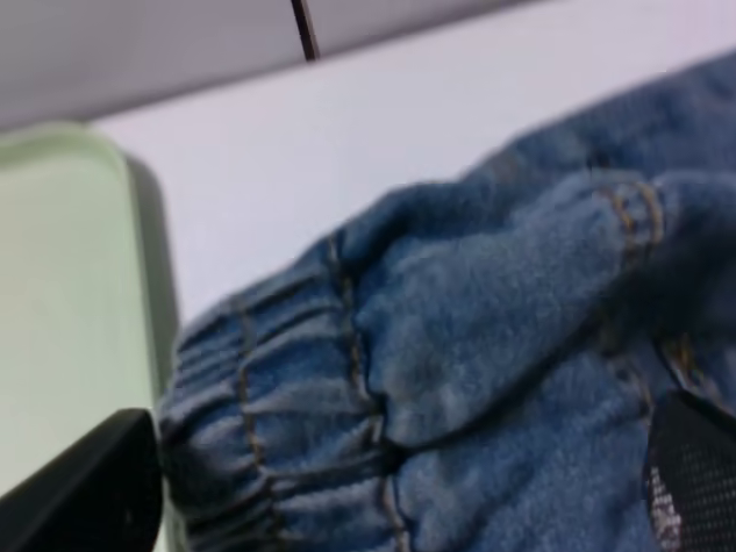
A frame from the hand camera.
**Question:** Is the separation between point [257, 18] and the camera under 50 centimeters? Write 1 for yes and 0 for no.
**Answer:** 1

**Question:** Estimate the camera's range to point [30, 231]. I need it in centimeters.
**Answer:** 23.6 centimeters

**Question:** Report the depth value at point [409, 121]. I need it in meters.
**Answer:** 0.232 meters

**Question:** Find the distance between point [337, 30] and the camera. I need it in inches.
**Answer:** 9.7 inches

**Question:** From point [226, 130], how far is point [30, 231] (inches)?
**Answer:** 2.9 inches

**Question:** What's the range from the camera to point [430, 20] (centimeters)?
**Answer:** 25.1 centimeters

